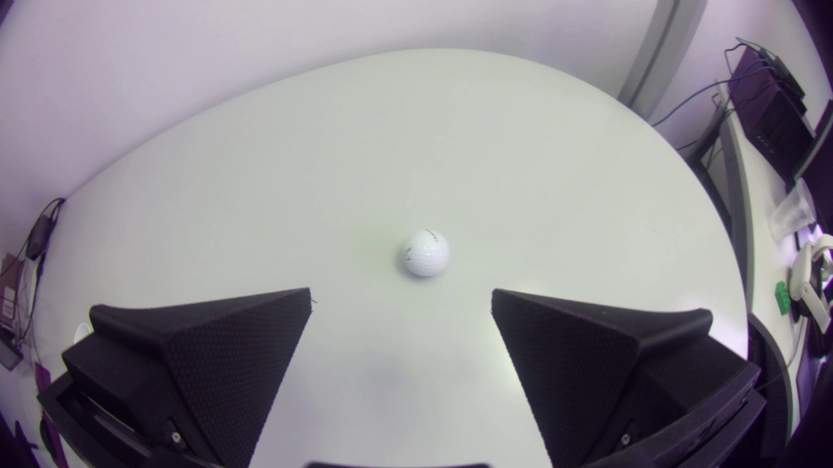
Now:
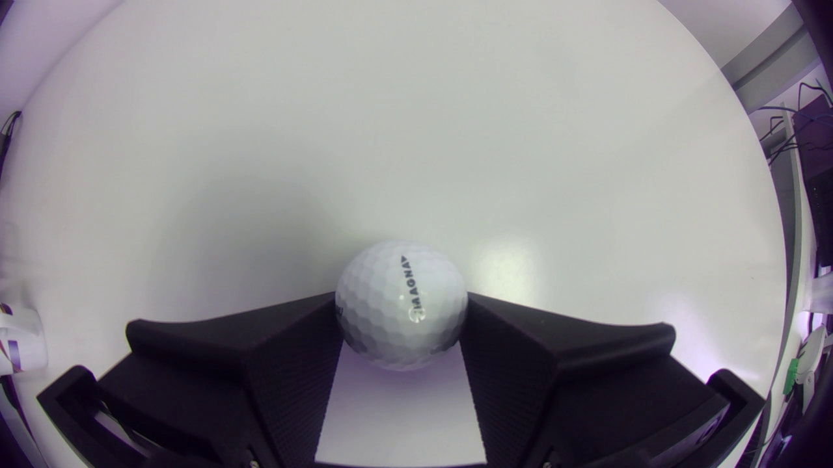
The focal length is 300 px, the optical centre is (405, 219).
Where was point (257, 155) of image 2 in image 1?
[337, 223]
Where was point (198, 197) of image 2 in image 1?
[309, 245]
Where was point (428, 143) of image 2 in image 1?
[411, 208]
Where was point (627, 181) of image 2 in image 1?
[512, 201]
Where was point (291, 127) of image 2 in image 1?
[351, 210]
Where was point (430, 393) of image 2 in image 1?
[429, 308]
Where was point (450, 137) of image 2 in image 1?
[420, 204]
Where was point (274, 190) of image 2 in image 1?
[349, 237]
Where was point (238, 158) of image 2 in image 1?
[328, 226]
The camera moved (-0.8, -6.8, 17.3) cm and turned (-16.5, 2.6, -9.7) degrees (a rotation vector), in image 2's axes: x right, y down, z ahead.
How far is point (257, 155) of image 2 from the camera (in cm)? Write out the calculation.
Match in image 1: (337, 223)
Lens distortion: too large to triangulate
Estimated depth ≈ 12.9 cm
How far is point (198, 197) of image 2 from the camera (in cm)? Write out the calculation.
Match in image 1: (309, 245)
Lens distortion: too large to triangulate
Estimated depth ≈ 12.5 cm
